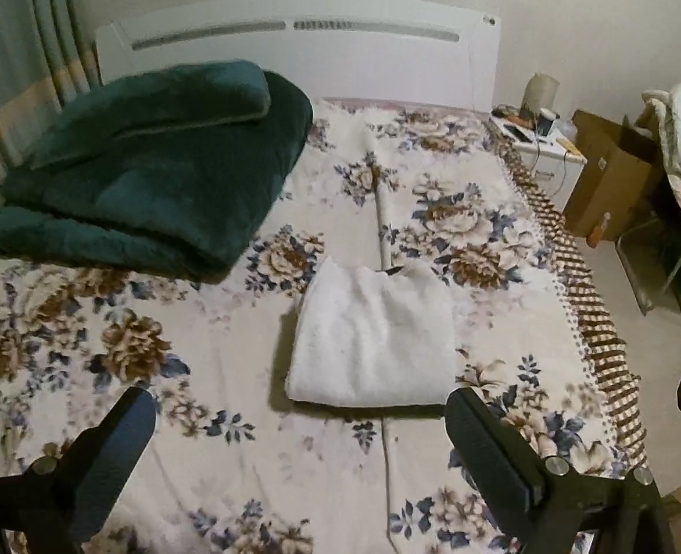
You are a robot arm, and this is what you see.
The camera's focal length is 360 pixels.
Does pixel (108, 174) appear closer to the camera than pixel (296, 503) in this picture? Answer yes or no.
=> No.
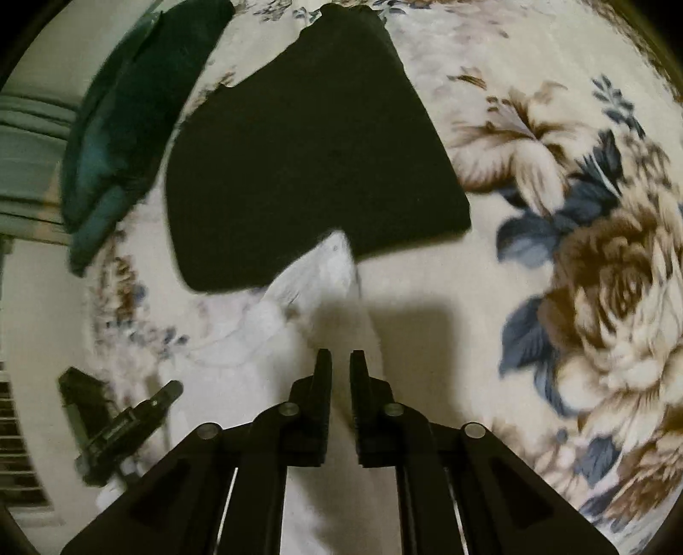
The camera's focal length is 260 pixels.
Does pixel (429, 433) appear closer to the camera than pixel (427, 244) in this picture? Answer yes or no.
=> Yes.
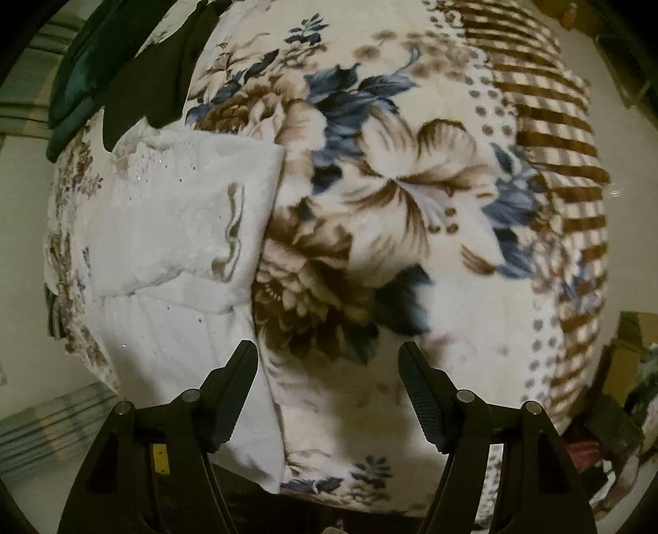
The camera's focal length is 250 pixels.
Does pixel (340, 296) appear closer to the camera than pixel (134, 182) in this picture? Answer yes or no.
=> Yes.
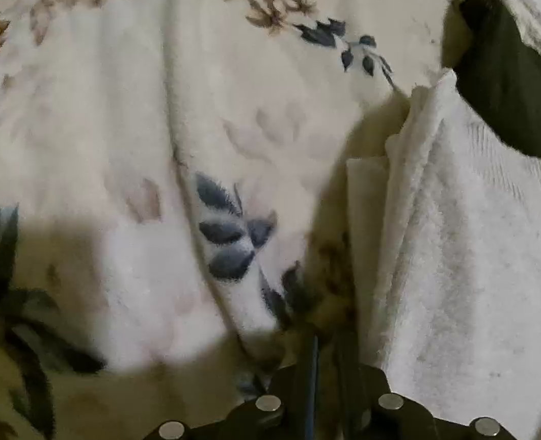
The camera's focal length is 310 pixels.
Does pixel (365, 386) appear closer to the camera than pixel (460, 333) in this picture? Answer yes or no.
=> Yes.
